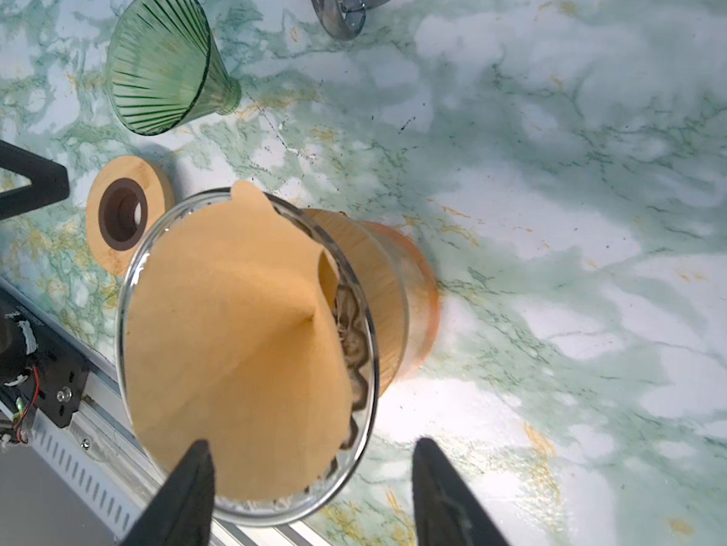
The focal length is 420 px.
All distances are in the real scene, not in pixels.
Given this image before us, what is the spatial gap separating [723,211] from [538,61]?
122mm

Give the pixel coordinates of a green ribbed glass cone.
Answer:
(163,62)

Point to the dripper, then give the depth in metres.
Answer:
(359,397), 0.140 metres

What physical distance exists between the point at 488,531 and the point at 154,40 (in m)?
0.330

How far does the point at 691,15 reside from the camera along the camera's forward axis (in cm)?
23.5

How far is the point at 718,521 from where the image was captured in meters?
0.250

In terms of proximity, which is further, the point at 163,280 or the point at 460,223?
the point at 460,223

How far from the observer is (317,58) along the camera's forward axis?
0.991 ft

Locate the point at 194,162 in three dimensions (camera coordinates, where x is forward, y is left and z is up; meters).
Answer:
(0.343, 0.149, 0.092)

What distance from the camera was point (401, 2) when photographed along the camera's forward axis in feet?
0.920

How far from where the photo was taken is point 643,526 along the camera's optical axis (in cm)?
26.1

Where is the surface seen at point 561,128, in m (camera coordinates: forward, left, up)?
(0.258, -0.116, 0.083)

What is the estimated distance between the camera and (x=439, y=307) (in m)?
0.284

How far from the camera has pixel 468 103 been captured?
27.2cm

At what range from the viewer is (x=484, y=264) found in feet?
0.905

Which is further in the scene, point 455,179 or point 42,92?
point 42,92

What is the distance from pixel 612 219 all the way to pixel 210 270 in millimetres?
222

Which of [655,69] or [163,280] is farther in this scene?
[655,69]

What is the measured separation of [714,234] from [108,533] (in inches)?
20.21

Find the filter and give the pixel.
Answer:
[235,338]
